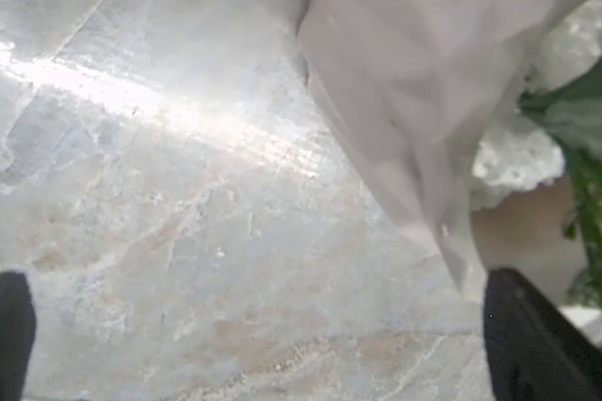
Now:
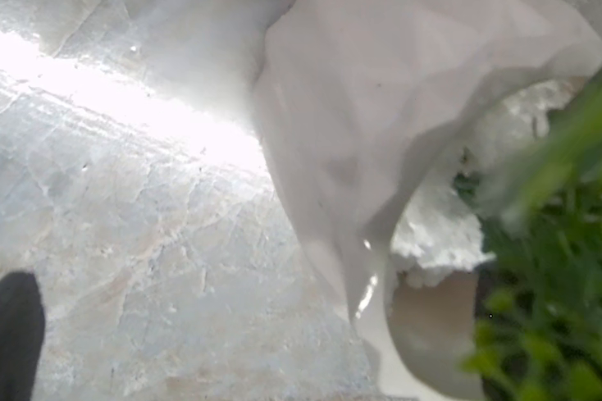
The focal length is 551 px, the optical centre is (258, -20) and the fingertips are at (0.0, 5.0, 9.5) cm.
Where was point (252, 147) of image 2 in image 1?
[297, 88]
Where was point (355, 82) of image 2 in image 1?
out of view
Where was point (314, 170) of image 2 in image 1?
[384, 90]
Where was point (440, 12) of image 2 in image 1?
out of view
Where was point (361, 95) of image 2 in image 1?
[433, 11]
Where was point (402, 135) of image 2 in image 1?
[487, 42]
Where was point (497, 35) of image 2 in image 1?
out of view
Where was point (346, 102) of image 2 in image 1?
[416, 20]
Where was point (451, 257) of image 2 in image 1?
[514, 176]
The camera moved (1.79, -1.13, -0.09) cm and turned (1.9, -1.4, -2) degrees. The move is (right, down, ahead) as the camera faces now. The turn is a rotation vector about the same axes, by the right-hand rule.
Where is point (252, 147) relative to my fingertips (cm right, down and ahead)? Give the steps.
In image 1: (297, 88)
Lens distortion: small
With the camera's turn undone = (297, 88) rotated by (-1.9, 1.4, 2) degrees = (307, 109)
Shift in x = 307 − 252 = 55 px
Pixels from centre = 307 − 258 = 49 px
Depth = (focal length × move right − pixels from centre × move ahead) ÷ shift = (551 × 1.79 − 49 × (-0.09)) ÷ 55 = (986.29 − (-4.41)) ÷ 55 = 990.7 ÷ 55 = 18.0 cm
Right of the camera ≈ -0.2 cm
Down from the camera ≈ 5.1 cm
Offset = (right, down, depth) − fingertips = (-0.2, 5.1, 18.0) − (0.0, 5.0, 9.5) = (-0.2, 0.1, 8.5) cm
Between the fingers? no
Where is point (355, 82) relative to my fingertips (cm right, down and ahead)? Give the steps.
In image 1: out of view, so can't triangulate
Depth ≈ 11.7 cm
Right of the camera ≈ 2.1 cm
Down from the camera ≈ 2.0 cm
Offset = (right, down, depth) − fingertips = (2.1, 2.0, 11.7) − (0.0, 5.0, 9.5) = (2.1, -3.0, 2.2) cm
Between the fingers? no
